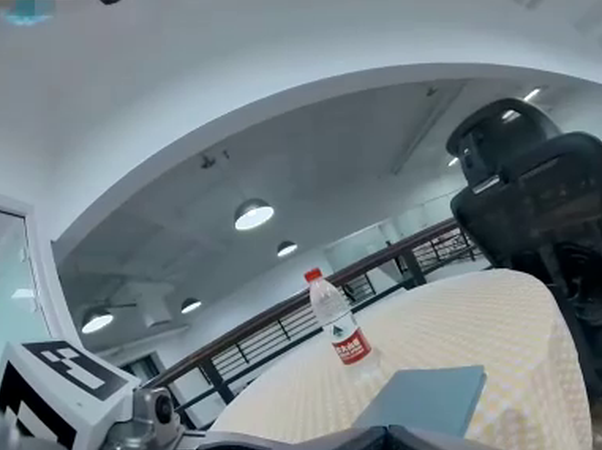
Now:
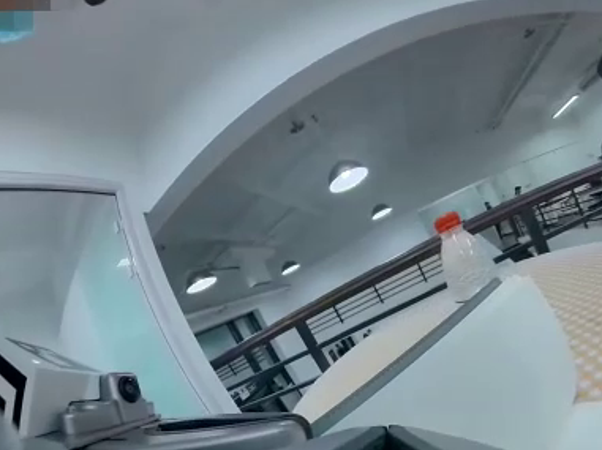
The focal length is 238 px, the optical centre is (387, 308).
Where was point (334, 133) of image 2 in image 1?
[243, 170]
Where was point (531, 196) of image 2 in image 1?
[411, 240]
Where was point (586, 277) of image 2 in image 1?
[434, 303]
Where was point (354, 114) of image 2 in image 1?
[265, 154]
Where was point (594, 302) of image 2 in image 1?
[431, 320]
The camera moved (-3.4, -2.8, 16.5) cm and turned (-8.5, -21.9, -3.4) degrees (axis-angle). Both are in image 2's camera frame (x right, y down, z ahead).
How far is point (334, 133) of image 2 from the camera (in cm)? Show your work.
Match in image 1: (243, 170)
Lens distortion: too large to triangulate
Depth by eye ≈ 300.2 cm
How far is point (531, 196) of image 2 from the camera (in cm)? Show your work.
Match in image 1: (411, 240)
Lens distortion: too large to triangulate
Depth by eye ≈ 98.5 cm
